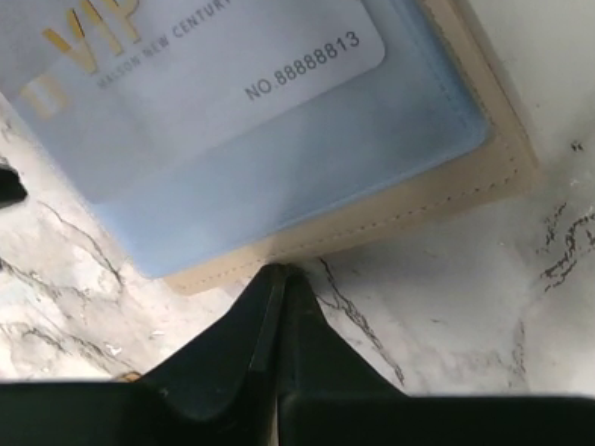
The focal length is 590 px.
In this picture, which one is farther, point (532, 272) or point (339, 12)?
point (532, 272)

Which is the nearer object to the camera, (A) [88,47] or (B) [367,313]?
(A) [88,47]

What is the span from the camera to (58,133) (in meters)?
0.136

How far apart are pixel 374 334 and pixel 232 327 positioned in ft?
0.194

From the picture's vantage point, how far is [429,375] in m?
0.154

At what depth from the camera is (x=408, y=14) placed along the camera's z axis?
3.70 inches

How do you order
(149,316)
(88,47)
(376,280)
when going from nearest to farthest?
(88,47) < (376,280) < (149,316)

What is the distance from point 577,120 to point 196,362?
76mm

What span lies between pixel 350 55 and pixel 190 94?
3.4 centimetres

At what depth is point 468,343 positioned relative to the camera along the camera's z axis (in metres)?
0.143

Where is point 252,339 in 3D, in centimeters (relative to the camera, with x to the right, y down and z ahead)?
(-0.7, 1.9, 9.8)

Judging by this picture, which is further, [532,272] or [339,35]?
[532,272]

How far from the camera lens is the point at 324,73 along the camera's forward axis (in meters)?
0.104

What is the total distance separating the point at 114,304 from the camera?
0.613 ft

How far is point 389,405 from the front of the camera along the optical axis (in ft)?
0.109

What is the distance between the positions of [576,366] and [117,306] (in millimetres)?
131

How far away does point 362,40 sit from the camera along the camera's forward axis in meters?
0.098

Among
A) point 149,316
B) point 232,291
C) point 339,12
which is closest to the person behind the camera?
point 339,12

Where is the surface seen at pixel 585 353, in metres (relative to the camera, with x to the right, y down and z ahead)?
(0.065, 0.029, 0.132)

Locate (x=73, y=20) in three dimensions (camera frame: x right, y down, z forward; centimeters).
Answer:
(-4.4, -4.0, 11.6)

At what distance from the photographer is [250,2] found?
0.100 metres

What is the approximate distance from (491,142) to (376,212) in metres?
0.029

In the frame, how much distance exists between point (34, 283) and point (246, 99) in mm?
122
